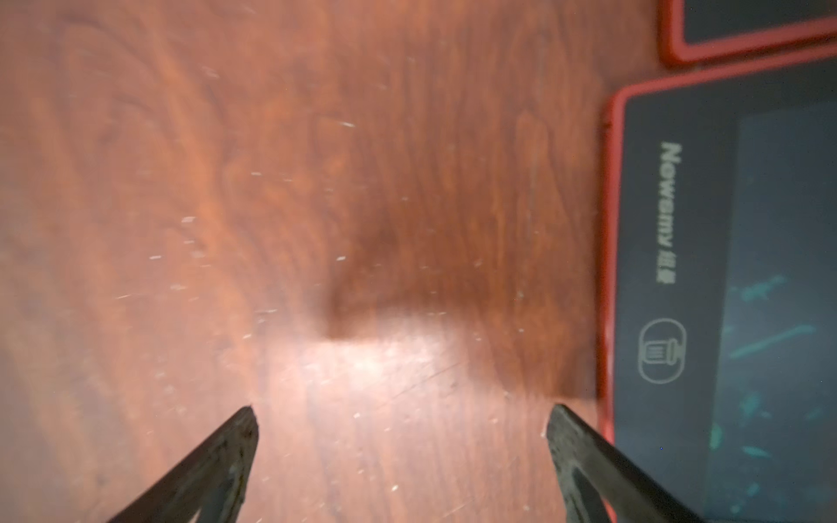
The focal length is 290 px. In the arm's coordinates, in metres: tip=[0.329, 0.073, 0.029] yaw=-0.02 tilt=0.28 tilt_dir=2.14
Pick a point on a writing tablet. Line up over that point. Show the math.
Writing tablet: pixel (680, 272)
Going straight down, the gripper lands at: (417, 388)
Error right in the picture ≈ 0.078 m
Error up in the picture ≈ 0.048 m
Picture right, in the arm's axes = (cos(yaw), sin(yaw)) = (cos(-0.02), sin(-0.02)) = (1.000, -0.020)
Picture up, in the arm's axes = (-sin(yaw), cos(yaw)) = (0.020, 1.000)
Move = error right × picture right + error up × picture up = 0.078 × (1.000, -0.020) + 0.048 × (0.020, 1.000) = (0.079, 0.046) m
New position = tip + move = (0.329, 0.073) + (0.079, 0.046) = (0.408, 0.119) m
Distance to move = √(0.079² + 0.046²) = 0.091 m
Lined up before moving (within 0.02 m)? 0.091 ≥ 0.02, so no
